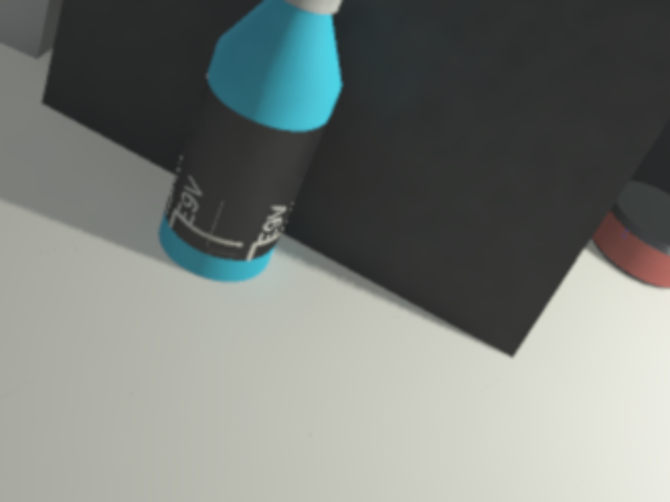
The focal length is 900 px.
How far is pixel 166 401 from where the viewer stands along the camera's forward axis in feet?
1.30

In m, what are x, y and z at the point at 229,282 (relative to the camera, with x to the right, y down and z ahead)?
(-0.052, 0.016, 0.466)

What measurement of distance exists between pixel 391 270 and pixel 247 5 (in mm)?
158

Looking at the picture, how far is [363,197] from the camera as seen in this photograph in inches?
18.89

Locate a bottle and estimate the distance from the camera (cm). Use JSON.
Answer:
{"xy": [256, 126], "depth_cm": 40.6}

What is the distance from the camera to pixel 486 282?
478 mm

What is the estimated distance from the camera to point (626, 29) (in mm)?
387

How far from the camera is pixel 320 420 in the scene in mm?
417

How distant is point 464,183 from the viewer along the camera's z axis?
0.45 meters

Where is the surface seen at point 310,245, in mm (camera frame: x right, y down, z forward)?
(-13, -3, 508)

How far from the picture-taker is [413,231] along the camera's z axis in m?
0.48

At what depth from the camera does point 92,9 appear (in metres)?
0.48

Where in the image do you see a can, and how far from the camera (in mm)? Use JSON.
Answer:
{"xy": [652, 237], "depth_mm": 586}
